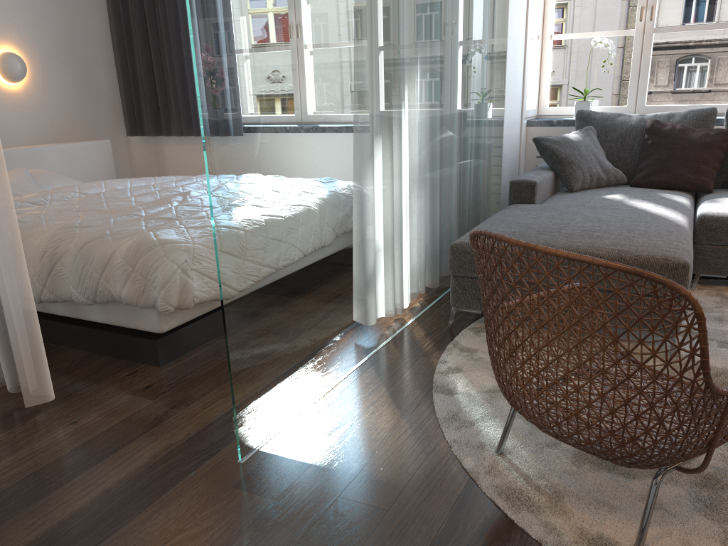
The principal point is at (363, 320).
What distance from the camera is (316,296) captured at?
7.14 ft

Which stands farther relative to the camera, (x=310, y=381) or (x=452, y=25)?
(x=452, y=25)

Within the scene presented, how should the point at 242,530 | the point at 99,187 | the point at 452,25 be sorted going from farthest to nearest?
the point at 99,187 > the point at 452,25 > the point at 242,530

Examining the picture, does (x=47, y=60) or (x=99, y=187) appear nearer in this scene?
(x=99, y=187)

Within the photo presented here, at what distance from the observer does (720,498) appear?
1660mm

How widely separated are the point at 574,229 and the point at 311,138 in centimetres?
136

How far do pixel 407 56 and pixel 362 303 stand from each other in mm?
1039

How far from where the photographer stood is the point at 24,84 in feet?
15.0

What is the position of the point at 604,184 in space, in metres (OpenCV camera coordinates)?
(1.47, -0.83, 3.84)

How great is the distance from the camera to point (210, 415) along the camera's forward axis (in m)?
2.19

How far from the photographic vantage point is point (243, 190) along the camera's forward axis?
68.7 inches

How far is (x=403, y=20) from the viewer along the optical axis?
251cm

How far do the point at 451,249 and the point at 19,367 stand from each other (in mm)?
1745

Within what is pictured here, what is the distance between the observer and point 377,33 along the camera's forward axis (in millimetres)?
2328

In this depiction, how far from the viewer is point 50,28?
469 cm

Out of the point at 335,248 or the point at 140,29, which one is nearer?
the point at 335,248

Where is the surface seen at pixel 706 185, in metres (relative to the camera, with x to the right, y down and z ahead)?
(1.97, -0.77, 3.62)

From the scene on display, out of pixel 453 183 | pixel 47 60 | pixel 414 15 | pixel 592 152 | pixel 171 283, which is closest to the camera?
pixel 171 283

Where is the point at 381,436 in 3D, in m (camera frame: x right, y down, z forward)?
(0.06, 0.37, 2.02)

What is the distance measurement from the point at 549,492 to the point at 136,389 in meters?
1.56

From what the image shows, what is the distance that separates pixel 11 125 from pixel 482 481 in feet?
14.4

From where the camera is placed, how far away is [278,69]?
1.82 meters

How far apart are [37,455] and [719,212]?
126 inches
